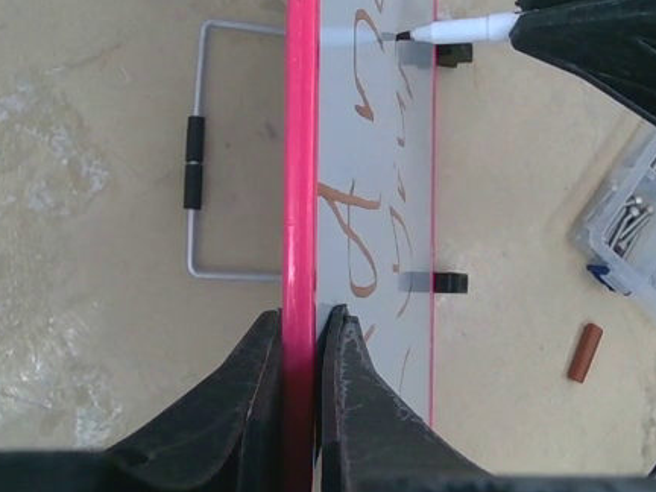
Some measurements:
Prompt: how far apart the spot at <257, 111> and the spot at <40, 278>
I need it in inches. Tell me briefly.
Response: Straight-line distance, the spot at <257, 111> to the spot at <40, 278>: 6.2 in.

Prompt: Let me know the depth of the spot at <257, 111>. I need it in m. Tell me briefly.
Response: Along the camera's viewing axis, the spot at <257, 111> is 0.398 m out.

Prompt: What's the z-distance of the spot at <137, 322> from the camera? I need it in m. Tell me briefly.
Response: The camera is separated from the spot at <137, 322> by 0.380 m.

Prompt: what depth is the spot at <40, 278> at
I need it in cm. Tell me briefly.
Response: The spot at <40, 278> has a depth from the camera of 36.6 cm.

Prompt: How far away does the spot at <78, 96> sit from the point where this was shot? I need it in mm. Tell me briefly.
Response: The spot at <78, 96> is at a depth of 370 mm.

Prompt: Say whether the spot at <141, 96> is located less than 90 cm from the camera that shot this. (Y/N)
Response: Y

